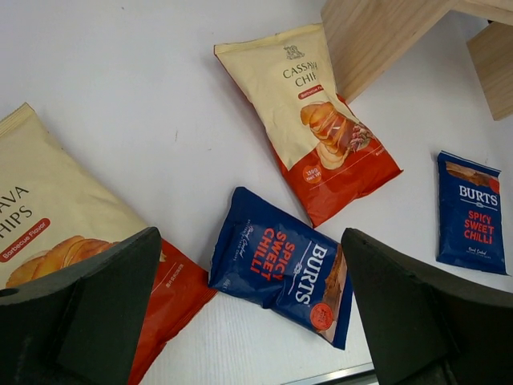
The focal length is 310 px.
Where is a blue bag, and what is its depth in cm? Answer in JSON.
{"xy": [470, 228], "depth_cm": 51.1}
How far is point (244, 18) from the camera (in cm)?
51.3
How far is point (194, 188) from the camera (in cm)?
39.9
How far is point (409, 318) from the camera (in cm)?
8.7
